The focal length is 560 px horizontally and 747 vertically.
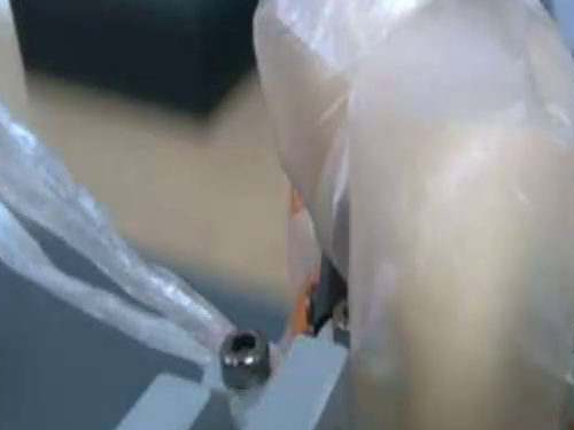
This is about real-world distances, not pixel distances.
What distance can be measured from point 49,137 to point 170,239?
17.0 centimetres

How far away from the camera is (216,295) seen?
1.322 feet

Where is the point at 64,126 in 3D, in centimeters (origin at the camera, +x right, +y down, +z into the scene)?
(-20.1, -6.2, 55.5)

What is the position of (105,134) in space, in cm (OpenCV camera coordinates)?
(-16.3, -5.6, 54.6)

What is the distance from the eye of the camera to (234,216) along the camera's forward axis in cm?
46.8

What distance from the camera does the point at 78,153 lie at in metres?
0.526

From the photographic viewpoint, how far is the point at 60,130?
1.813 feet

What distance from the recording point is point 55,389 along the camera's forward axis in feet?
1.138

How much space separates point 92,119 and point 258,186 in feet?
0.592

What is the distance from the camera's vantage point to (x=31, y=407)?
340 mm

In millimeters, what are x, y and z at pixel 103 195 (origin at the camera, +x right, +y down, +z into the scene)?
(-145, -13, 483)

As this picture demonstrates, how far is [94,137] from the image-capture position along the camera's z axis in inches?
21.37

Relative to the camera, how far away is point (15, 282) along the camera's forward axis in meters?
0.406

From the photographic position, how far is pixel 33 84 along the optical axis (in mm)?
609
